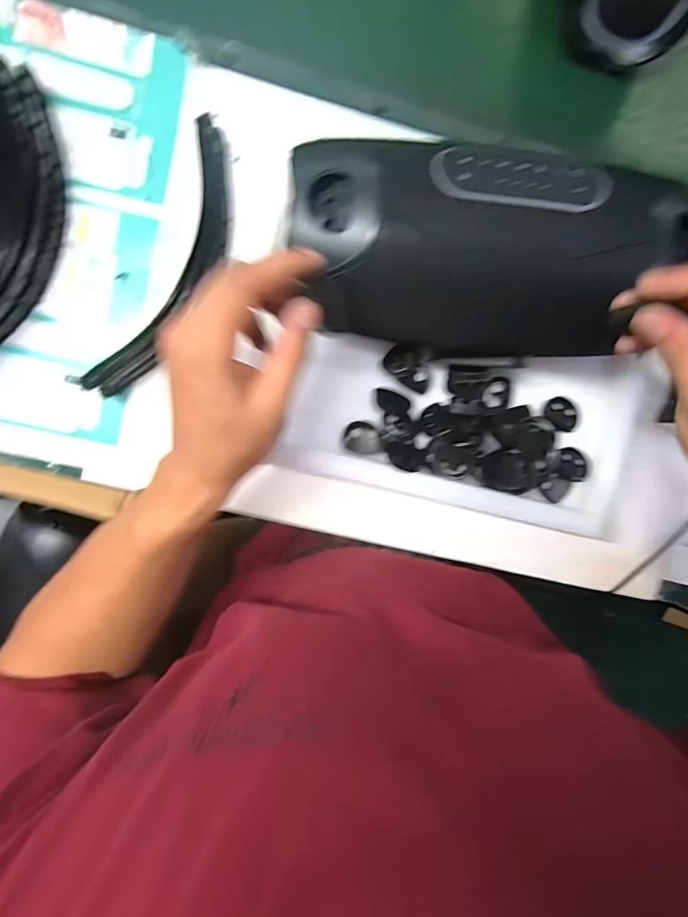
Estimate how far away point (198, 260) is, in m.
0.364
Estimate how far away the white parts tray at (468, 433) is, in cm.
39.8
